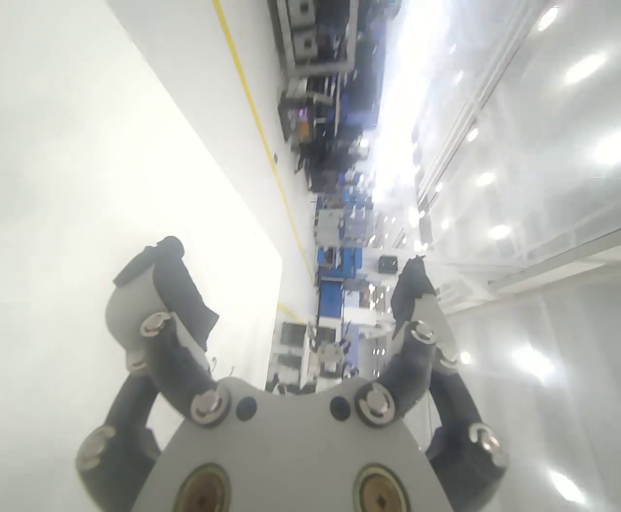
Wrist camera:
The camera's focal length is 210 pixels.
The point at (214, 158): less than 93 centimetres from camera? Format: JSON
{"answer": false}
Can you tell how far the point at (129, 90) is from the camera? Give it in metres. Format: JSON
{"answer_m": 0.249}
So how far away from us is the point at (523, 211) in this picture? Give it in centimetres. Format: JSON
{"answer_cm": 389.7}
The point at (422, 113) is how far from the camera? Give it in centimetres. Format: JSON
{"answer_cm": 522.1}
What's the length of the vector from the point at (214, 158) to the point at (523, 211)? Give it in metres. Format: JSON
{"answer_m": 5.219}
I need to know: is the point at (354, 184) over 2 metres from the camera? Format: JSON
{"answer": true}
